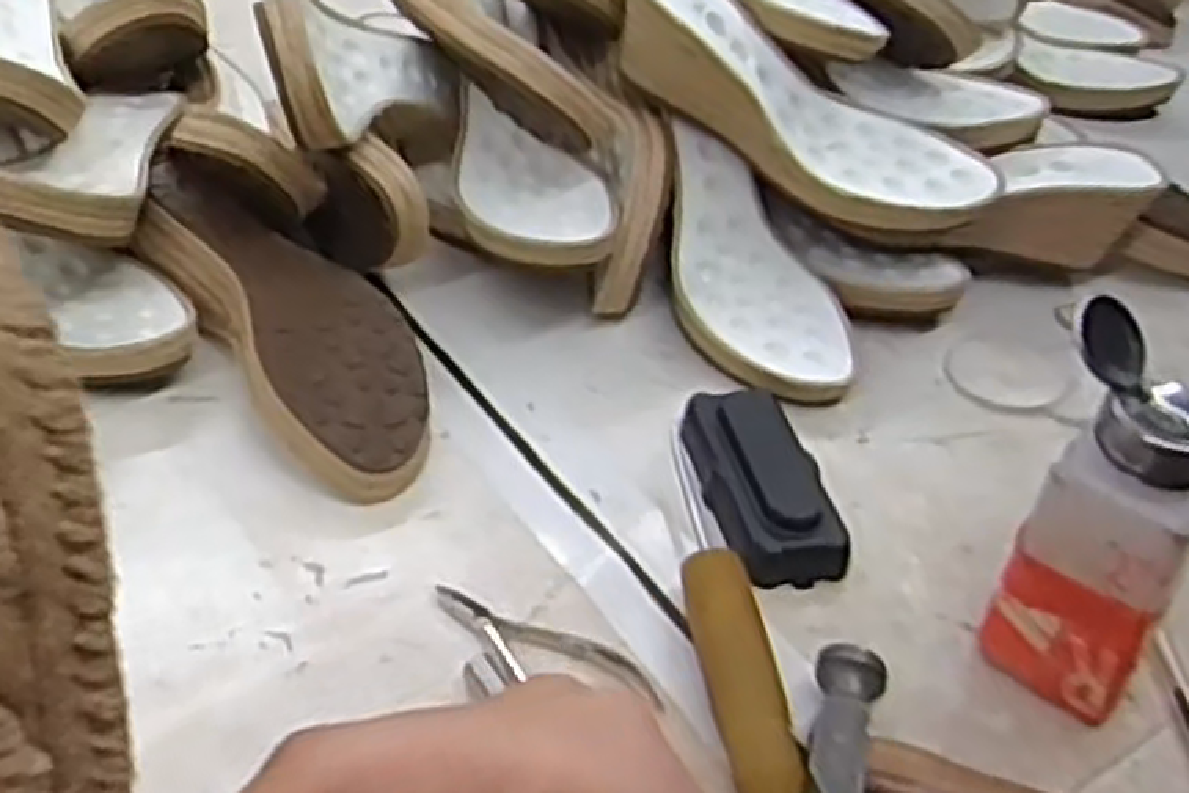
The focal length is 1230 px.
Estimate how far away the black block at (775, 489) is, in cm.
57.1
